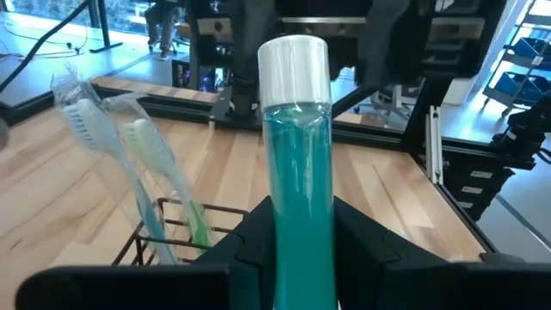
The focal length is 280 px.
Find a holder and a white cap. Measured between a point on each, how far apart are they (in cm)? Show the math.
Holder: pixel (139, 241), depth ≈ 17.9 cm
White cap: pixel (294, 61), depth ≈ 8.1 cm
Gap in the image plane ≈ 12.5 cm
Depth gap = 17.9 − 8.1 = 9.8 cm
Straight-line distance = √(gap in the image plane² + depth gap²) = √(12.5² + 9.8²) = 15.9 cm
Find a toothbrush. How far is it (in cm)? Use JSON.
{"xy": [92, 127], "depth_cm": 13.9}
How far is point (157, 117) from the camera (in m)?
0.555
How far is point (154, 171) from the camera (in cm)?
14.3
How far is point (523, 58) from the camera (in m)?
3.314
